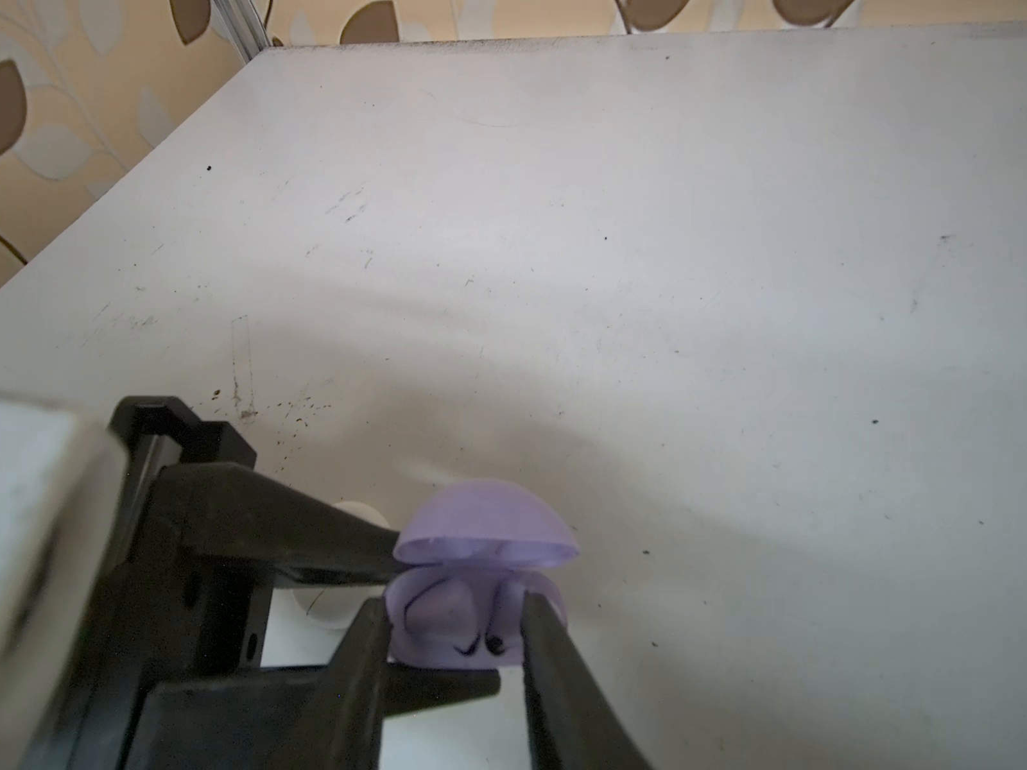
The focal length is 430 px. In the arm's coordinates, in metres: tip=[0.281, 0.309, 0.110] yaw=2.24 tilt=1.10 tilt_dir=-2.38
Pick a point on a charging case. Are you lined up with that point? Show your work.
Charging case: at (488, 517)
Spot straight below the gripper: (454, 624)
Gap right in the image ≈ 0.010 m
Gap up in the image ≈ 0.020 m
Image right, in the arm's axes = (cos(yaw), sin(yaw)) = (cos(2.24), sin(2.24)) = (-0.620, 0.784)
Image up, in the arm's axes = (-sin(yaw), cos(yaw)) = (-0.784, -0.620)
Move = gap right × image right + gap up × image up = 0.010 × (-0.620, 0.784) + 0.020 × (-0.784, -0.620) = (-0.022, -0.005) m
New position = tip + move = (0.281, 0.309) + (-0.022, -0.005) = (0.259, 0.304) m
Distance to move = √((-0.022)² + (-0.005)²) = 0.023 m
Lined up (within 0.02 m)? 0.023 ≥ 0.02, so no
